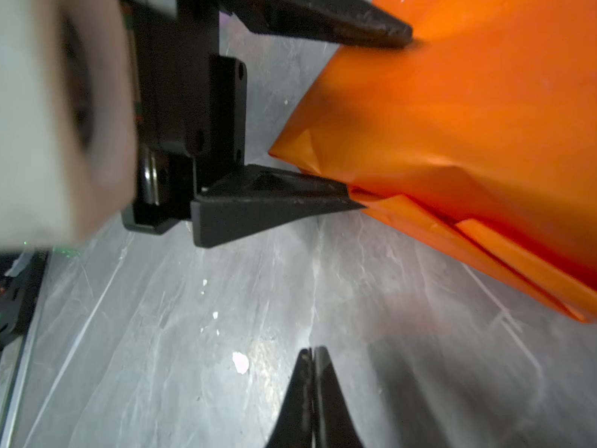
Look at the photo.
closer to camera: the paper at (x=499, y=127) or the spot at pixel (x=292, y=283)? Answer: the paper at (x=499, y=127)
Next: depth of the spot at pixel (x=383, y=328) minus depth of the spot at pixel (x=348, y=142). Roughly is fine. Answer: 42 millimetres
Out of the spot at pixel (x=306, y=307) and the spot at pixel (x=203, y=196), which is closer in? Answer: the spot at pixel (x=203, y=196)
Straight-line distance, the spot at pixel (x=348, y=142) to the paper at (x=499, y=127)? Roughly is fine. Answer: 43 millimetres
